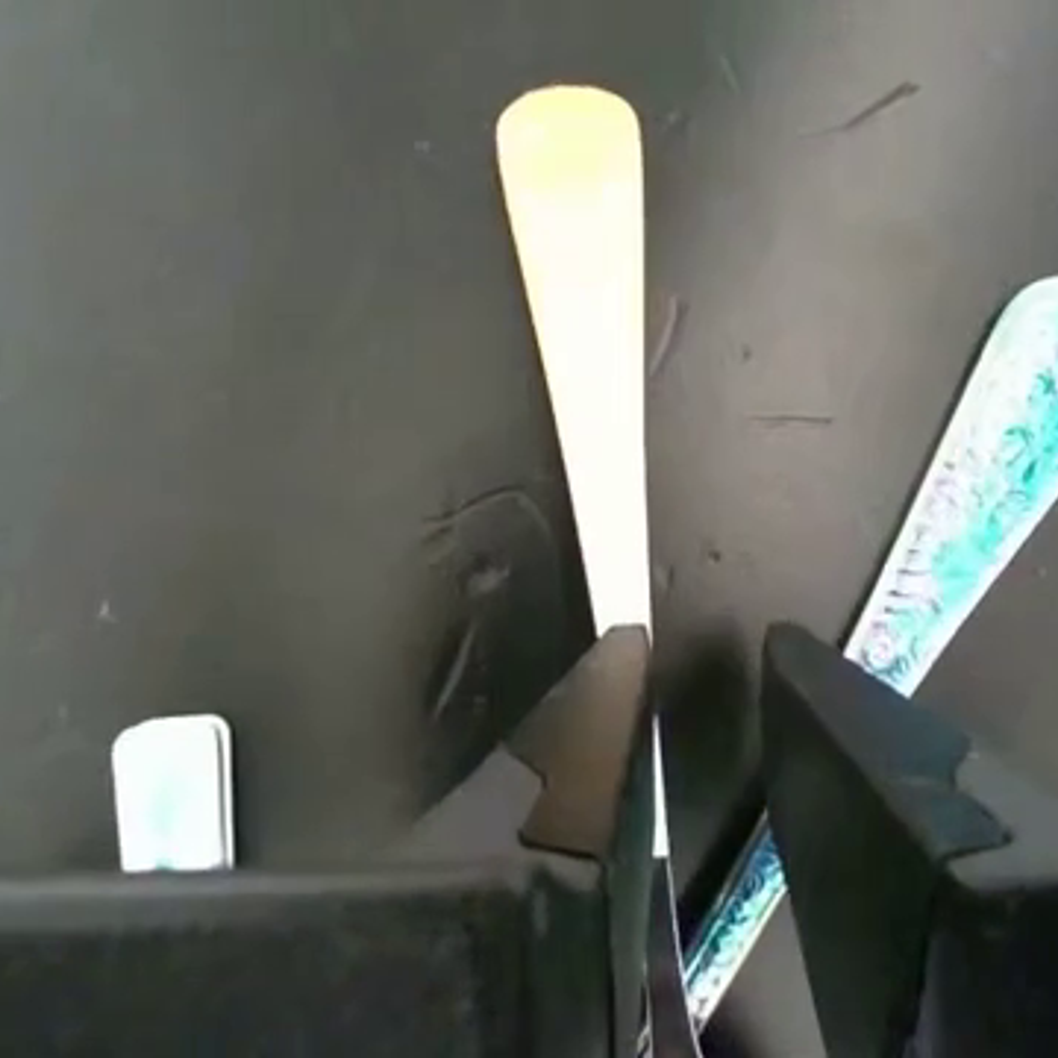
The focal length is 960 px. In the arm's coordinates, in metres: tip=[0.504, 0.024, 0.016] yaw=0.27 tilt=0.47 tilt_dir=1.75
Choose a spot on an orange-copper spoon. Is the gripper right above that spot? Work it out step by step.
Orange-copper spoon: at (577, 327)
Going straight down, the gripper lands at: (684, 683)
Gap right in the picture ≈ -0.013 m
Gap up in the picture ≈ 0.043 m
Picture right, in the arm's axes = (cos(yaw), sin(yaw)) = (cos(0.27), sin(0.27)) = (0.964, 0.267)
Picture up, in the arm's axes = (-sin(yaw), cos(yaw)) = (-0.267, 0.964)
Move = gap right × picture right + gap up × picture up = -0.013 × (0.964, 0.267) + 0.043 × (-0.267, 0.964) = (-0.024, 0.038) m
Target = tip + move = (0.504, 0.024) + (-0.024, 0.038) = (0.480, 0.062) m
Length of the move = √((-0.024)² + 0.038²) = 0.045 m
Lined up (within 0.02 m)? 0.045 ≥ 0.02, so no
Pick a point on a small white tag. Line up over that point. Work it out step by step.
Small white tag: at (168, 794)
Going straight down, the gripper lands at: (684, 683)
Gap right in the picture ≈ -0.061 m
Gap up in the picture ≈ -0.013 m
Picture right, in the arm's axes = (cos(yaw), sin(yaw)) = (cos(0.27), sin(0.27)) = (0.964, 0.267)
Picture up, in the arm's axes = (-sin(yaw), cos(yaw)) = (-0.267, 0.964)
Move = gap right × picture right + gap up × picture up = -0.061 × (0.964, 0.267) + (-0.013) × (-0.267, 0.964) = (-0.055, -0.029) m
Target = tip + move = (0.504, 0.024) + (-0.055, -0.029) = (0.449, -0.005) m
Length of the move = √((-0.055)² + (-0.029)²) = 0.062 m
Lined up already (within 0.02 m)? 0.062 ≥ 0.02, so no
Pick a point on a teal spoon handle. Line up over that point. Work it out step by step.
Teal spoon handle: at (1000, 442)
Going straight down, the gripper lands at: (684, 683)
Gap right in the picture ≈ 0.041 m
Gap up in the picture ≈ 0.030 m
Picture right, in the arm's axes = (cos(yaw), sin(yaw)) = (cos(0.27), sin(0.27)) = (0.964, 0.267)
Picture up, in the arm's axes = (-sin(yaw), cos(yaw)) = (-0.267, 0.964)
Move = gap right × picture right + gap up × picture up = 0.041 × (0.964, 0.267) + 0.030 × (-0.267, 0.964) = (0.032, 0.040) m
Target = tip + move = (0.504, 0.024) + (0.032, 0.040) = (0.536, 0.064) m
Length of the move = √(0.032² + 0.040²) = 0.051 m
Lined up already (within 0.02 m)? 0.051 ≥ 0.02, so no
